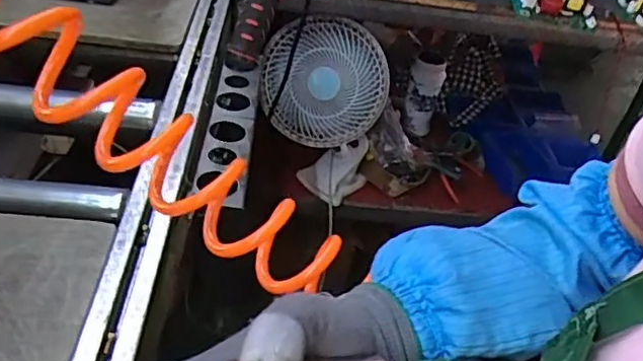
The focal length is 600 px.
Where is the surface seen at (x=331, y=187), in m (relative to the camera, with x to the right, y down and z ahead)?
(0.019, 0.012, 1.084)

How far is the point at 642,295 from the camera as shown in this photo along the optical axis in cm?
22.0

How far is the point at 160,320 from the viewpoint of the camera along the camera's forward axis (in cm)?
51.6

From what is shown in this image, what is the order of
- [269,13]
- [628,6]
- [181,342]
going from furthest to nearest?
1. [181,342]
2. [628,6]
3. [269,13]

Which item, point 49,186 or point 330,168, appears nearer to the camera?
point 49,186

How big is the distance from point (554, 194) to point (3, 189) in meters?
0.447

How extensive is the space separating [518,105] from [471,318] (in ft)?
3.592

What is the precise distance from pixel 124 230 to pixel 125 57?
0.315 m

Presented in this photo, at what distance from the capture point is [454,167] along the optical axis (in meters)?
1.184

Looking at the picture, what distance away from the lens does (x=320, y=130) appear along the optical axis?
3.225 ft

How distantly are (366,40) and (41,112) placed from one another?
696 millimetres

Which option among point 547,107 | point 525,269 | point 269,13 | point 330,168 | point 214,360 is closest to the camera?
point 214,360

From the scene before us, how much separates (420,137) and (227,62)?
0.650 meters

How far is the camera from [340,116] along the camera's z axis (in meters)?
0.966

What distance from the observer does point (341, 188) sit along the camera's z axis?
1.106 m

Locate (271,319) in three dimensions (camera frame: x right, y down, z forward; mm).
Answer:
(-20, 57, 245)

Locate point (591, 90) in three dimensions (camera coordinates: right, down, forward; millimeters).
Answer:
(1046, -347, 2304)

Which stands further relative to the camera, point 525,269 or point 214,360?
point 525,269

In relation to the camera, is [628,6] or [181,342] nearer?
[628,6]

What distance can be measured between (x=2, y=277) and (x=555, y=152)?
3.330 feet

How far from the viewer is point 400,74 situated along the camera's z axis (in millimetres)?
1298

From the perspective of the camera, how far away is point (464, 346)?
0.309 m

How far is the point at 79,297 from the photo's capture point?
430mm
